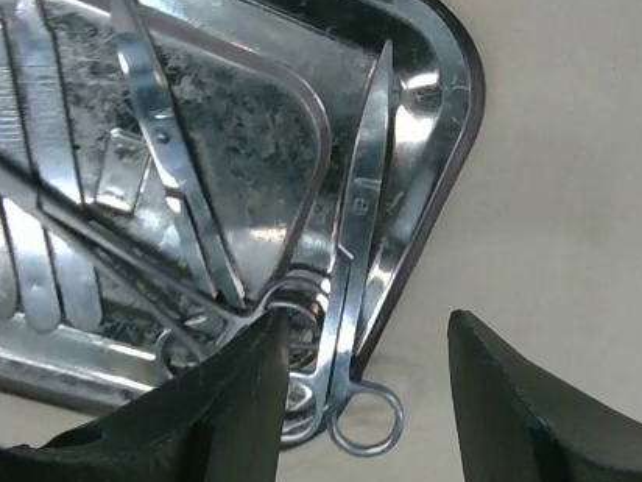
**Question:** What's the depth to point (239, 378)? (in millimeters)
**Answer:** 99 millimeters

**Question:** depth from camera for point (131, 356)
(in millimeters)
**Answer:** 209 millimeters

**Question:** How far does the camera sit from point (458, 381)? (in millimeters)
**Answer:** 131 millimeters

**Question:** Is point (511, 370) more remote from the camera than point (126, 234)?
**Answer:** no

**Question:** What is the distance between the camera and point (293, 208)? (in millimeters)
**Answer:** 192 millimeters

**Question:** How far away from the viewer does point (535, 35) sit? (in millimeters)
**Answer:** 177 millimeters

